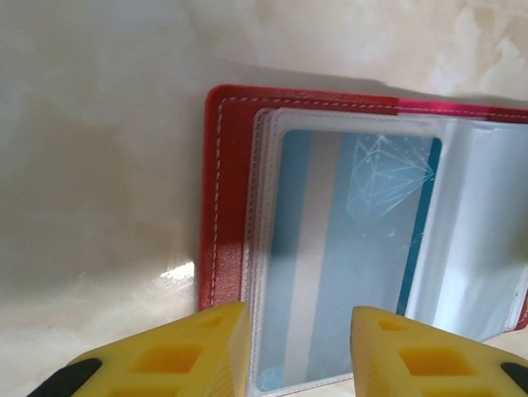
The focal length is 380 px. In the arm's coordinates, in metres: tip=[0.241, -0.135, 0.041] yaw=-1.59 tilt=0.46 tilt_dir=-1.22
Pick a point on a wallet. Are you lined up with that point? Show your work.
Wallet: at (410, 208)
Where the gripper would land: (270, 280)
Offset right in the image: about 0.051 m
Offset up in the image: about 0.015 m
Image right, in the arm's axes = (cos(yaw), sin(yaw)) = (cos(-1.59), sin(-1.59)) = (-0.019, -1.000)
Image up, in the arm's axes = (-sin(yaw), cos(yaw)) = (1.000, -0.019)
Move = offset right * image right + offset up * image up = 0.051 * (-0.019, -1.000) + 0.015 * (1.000, -0.019) = (0.014, -0.051) m
New position = tip + move = (0.241, -0.135) + (0.014, -0.051) = (0.255, -0.186) m
Length of the move = sqrt(0.014^2 + (-0.051)^2) = 0.053 m
Lined up (within 0.02 m)? 0.053 >= 0.02, so no
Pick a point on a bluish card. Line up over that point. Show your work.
Bluish card: at (354, 193)
Where the gripper would land: (270, 280)
Offset right in the image: about 0.029 m
Offset up in the image: about 0.024 m
Image right, in the arm's axes = (cos(yaw), sin(yaw)) = (cos(-1.59), sin(-1.59)) = (-0.019, -1.000)
Image up, in the arm's axes = (-sin(yaw), cos(yaw)) = (1.000, -0.019)
Move = offset right * image right + offset up * image up = 0.029 * (-0.019, -1.000) + 0.024 * (1.000, -0.019) = (0.023, -0.029) m
New position = tip + move = (0.241, -0.135) + (0.023, -0.029) = (0.264, -0.164) m
Length of the move = sqrt(0.023^2 + (-0.029)^2) = 0.037 m
Lined up already (within 0.02 m)? 0.037 >= 0.02, so no
